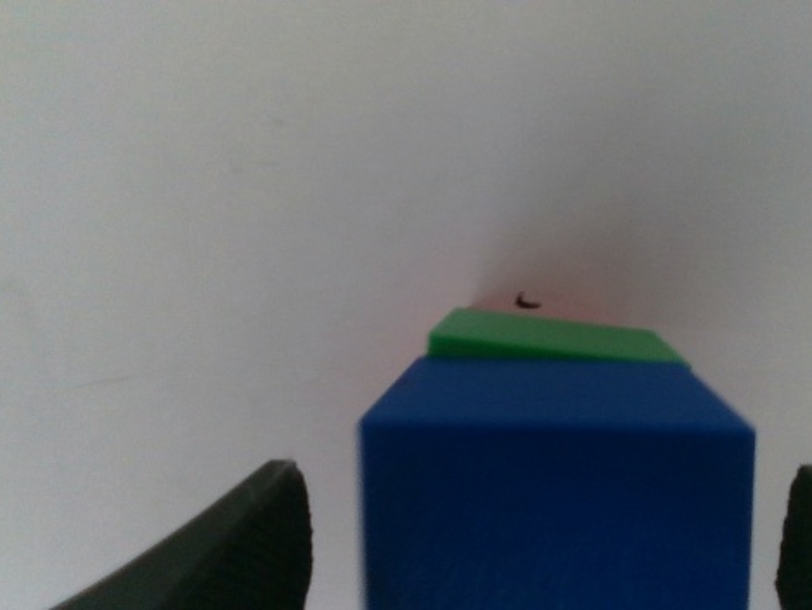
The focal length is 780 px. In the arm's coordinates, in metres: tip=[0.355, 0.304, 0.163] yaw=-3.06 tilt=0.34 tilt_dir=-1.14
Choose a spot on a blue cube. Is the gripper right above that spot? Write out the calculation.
Blue cube: at (558, 505)
Going straight down, the gripper lands at: (547, 514)
Error right in the image ~ 0.001 m
Error up in the image ~ 0.002 m
Image right, in the arm's axes = (cos(yaw), sin(yaw)) = (cos(-3.06), sin(-3.06)) = (-0.997, -0.082)
Image up, in the arm's axes = (-sin(yaw), cos(yaw)) = (0.082, -0.997)
Move = error right * image right + error up * image up = 0.001 * (-0.997, -0.082) + 0.002 * (0.082, -0.997) = (-0.001, -0.002) m
Goal = tip + move = (0.355, 0.304) + (-0.001, -0.002) = (0.354, 0.302) m
Length of the move = sqrt((-0.001)**2 + (-0.002)**2) = 0.002 m
Lined up (within 0.02 m)? 0.002 < 0.02, so yes
